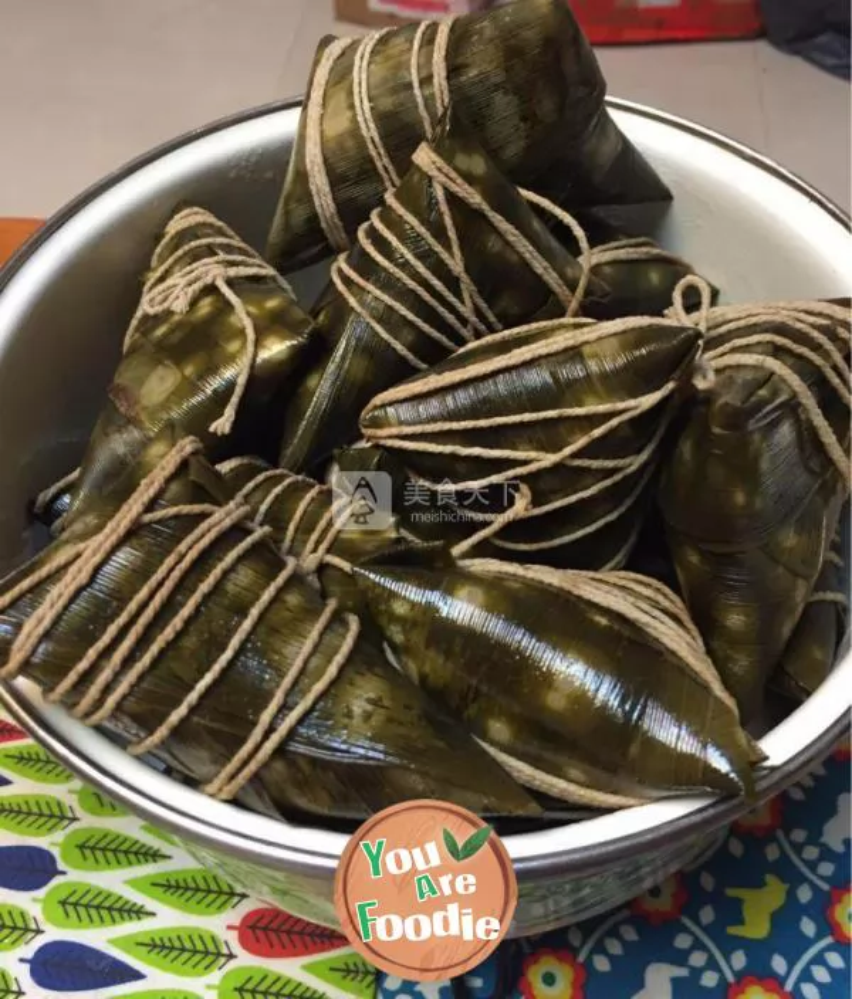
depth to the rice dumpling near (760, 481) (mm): 389
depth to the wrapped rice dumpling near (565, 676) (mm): 378
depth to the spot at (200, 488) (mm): 393
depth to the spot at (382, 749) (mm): 374
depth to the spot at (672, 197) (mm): 481
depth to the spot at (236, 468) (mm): 442
